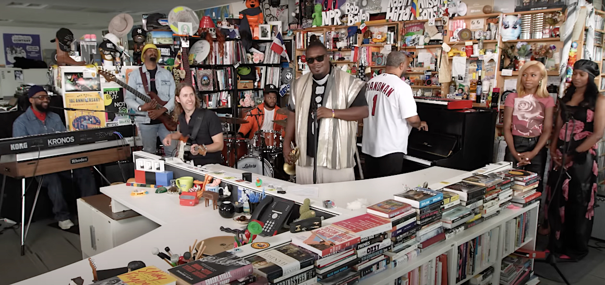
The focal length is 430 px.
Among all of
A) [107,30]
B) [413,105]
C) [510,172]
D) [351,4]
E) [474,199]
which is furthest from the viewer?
[107,30]

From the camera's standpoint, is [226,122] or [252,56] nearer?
[226,122]

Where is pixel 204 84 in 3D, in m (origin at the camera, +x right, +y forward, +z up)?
(-1.47, 6.45, 0.86)

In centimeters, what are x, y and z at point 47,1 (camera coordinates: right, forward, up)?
(-504, 852, 279)

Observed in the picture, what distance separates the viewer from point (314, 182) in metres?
2.98

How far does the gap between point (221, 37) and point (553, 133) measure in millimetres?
4564

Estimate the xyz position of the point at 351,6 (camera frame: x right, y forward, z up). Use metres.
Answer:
(0.71, 6.26, 1.98)

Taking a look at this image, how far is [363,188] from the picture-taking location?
254 centimetres

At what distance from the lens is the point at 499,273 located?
245 cm

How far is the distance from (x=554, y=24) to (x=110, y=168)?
472cm

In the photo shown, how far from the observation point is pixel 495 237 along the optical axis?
237cm

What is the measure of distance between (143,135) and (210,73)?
5.69 ft

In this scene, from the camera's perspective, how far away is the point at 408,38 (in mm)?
5559

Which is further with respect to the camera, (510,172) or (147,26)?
(147,26)

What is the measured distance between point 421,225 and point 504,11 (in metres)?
3.58

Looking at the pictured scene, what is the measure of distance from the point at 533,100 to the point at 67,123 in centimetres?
494

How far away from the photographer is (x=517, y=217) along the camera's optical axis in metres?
2.54

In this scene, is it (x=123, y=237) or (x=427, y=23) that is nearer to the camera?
(x=123, y=237)

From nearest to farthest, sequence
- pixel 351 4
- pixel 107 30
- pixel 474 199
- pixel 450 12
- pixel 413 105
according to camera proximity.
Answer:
pixel 474 199
pixel 413 105
pixel 450 12
pixel 351 4
pixel 107 30

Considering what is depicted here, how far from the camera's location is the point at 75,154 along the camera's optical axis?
3900 millimetres

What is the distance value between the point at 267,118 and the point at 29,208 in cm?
280

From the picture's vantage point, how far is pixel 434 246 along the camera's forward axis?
1969mm

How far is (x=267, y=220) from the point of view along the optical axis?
7.30ft
